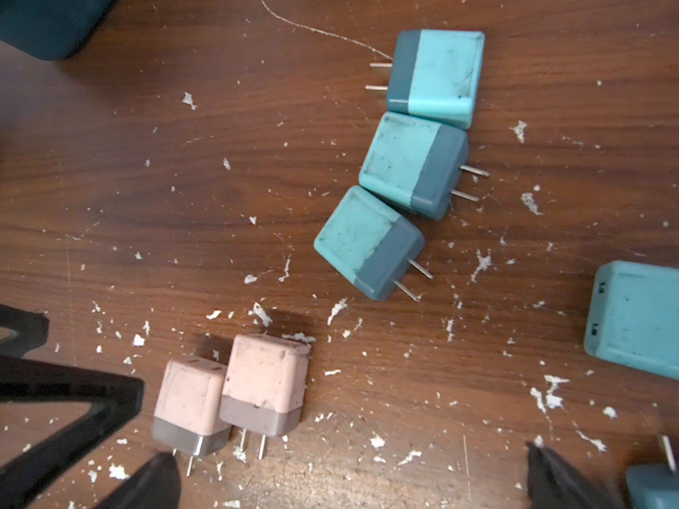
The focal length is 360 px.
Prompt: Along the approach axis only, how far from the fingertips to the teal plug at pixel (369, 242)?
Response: Around 11 centimetres forward.

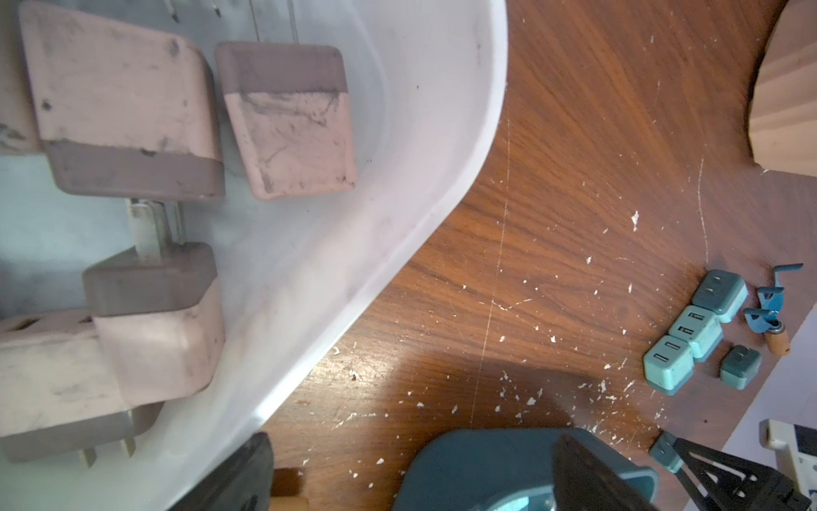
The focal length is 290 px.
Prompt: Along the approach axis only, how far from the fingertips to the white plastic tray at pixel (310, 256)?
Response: Around 6 centimetres forward.

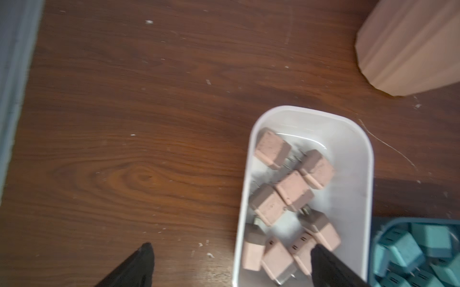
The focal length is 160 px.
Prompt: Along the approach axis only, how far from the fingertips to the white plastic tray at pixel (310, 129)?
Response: Around 18 centimetres forward.

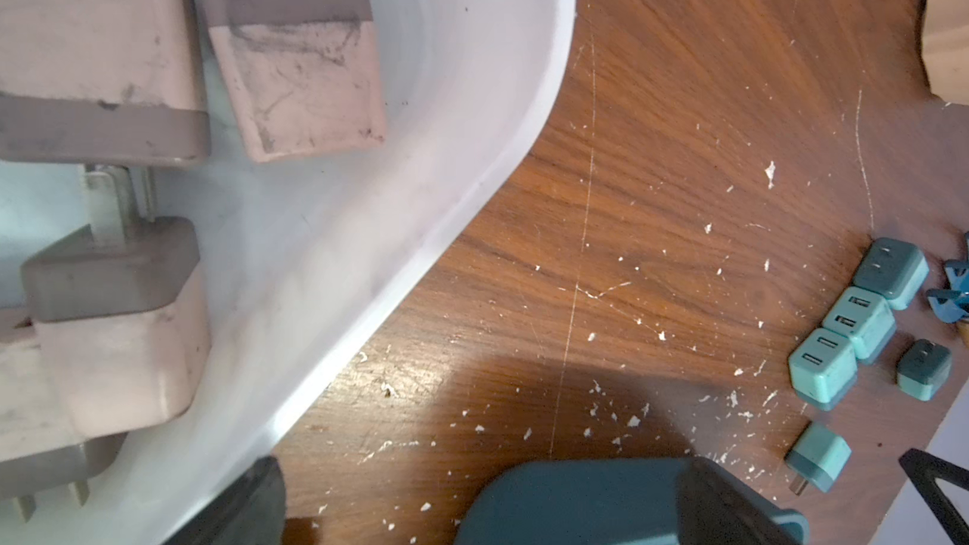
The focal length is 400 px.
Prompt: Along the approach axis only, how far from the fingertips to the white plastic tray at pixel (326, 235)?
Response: Around 6 centimetres forward.

